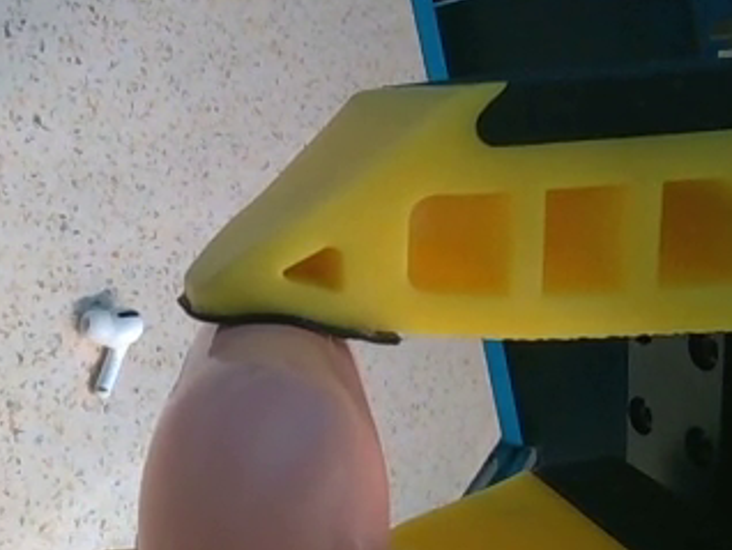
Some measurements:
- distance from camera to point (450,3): 70 cm
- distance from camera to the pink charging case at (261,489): 7 cm
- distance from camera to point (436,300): 9 cm
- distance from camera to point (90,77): 33 cm
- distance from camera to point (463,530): 14 cm
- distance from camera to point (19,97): 29 cm
